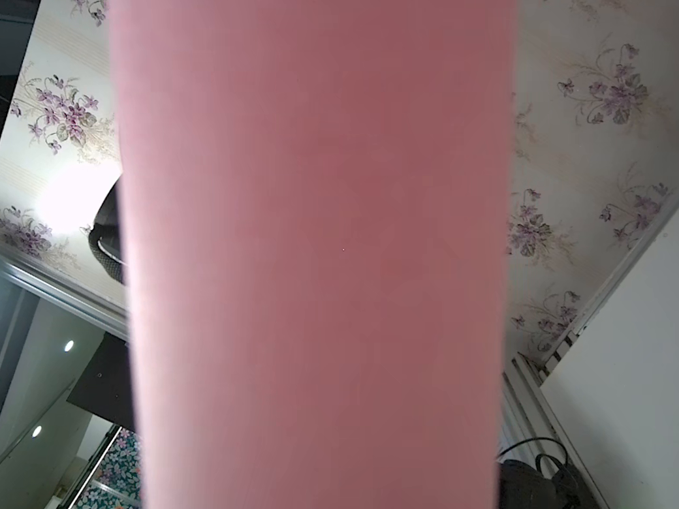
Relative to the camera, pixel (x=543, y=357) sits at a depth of 80.4 cm.
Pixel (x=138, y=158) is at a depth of 6.4 cm.
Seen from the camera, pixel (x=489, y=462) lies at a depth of 8.4 cm.
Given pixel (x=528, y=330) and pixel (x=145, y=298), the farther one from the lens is pixel (x=528, y=330).
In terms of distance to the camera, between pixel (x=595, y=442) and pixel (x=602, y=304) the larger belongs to pixel (x=602, y=304).
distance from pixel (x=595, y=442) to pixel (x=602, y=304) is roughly 20.5 cm
